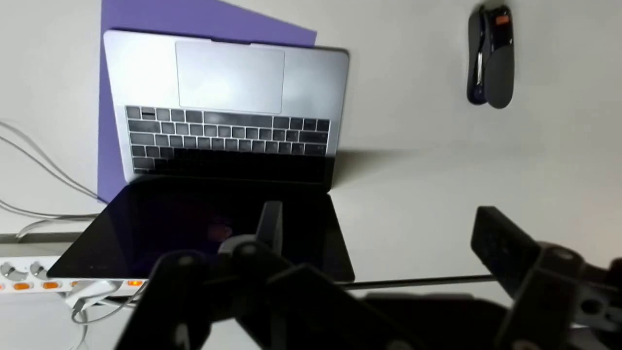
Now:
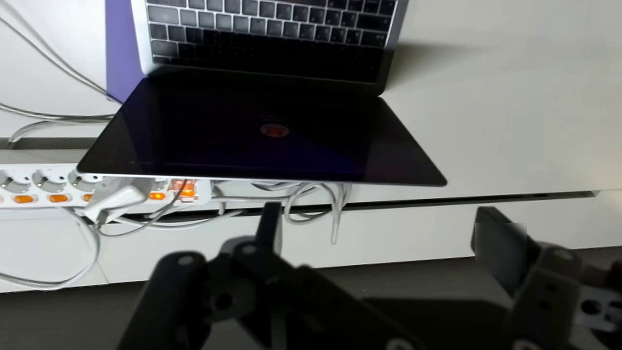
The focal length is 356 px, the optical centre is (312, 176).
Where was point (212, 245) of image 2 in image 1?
hidden
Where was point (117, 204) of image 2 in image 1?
[93, 293]
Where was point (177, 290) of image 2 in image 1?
on the gripper
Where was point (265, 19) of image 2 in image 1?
[223, 138]
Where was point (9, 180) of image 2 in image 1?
[12, 269]
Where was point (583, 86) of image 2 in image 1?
[515, 179]
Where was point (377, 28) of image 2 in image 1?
[317, 141]
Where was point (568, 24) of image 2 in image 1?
[485, 131]
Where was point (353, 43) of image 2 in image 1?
[298, 153]
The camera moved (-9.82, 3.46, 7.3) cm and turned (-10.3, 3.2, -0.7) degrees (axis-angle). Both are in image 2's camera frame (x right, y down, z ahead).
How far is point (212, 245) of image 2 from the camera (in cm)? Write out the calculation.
Same point in image 1: hidden, so can't triangulate
Depth ≈ 62.8 cm
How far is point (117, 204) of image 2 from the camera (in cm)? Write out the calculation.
Same point in image 1: (93, 293)
Lens distortion: small
Without the rotation = (93, 293) rotated by (10.3, -3.2, 0.7) degrees = (73, 225)
Parallax in x = 73 - 117 = -44 px
Pixels from centre = 73 - 312 = -239 px
Depth = (focal length · move right - pixels from centre · move ahead) / parallax = (356 · (-9.82) - (-239) · 7.3) / (-44) = (-3495.92 - (-1744.7)) / (-44) = -1751.22 / (-44) = 39.8 cm
